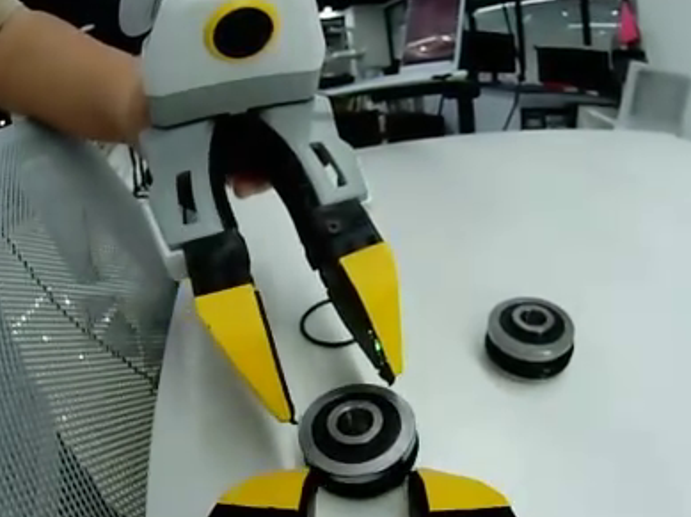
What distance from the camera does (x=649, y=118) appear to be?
1279 mm

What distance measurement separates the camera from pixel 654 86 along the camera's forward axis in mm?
1168

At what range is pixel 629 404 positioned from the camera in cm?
12.1

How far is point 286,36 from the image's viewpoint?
13.2 cm

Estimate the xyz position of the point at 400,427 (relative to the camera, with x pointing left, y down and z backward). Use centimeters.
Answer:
(-1.8, 5.7, -11.8)

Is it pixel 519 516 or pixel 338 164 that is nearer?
pixel 519 516

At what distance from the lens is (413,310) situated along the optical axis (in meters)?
0.205

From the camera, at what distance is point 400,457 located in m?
0.109

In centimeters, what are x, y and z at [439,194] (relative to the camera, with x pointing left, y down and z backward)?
(-9.3, -6.5, -36.4)

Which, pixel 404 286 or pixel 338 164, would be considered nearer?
pixel 338 164

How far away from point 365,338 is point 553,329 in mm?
86

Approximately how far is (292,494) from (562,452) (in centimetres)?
10.1

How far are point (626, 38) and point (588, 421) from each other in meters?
2.587

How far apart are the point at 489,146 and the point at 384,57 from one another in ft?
15.970

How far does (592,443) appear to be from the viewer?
111 mm

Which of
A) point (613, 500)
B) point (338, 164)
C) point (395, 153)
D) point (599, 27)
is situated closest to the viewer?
point (613, 500)

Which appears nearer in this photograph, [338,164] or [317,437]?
[317,437]

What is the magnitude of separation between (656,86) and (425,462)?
6.453 ft

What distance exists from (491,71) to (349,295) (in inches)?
109.14

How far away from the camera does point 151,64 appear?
0.391ft

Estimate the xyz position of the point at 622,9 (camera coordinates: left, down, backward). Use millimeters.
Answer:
(-1680, -1611, -1474)

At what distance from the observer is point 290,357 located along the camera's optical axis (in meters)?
0.184

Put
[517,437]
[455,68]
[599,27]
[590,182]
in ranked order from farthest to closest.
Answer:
[599,27] > [455,68] > [590,182] > [517,437]
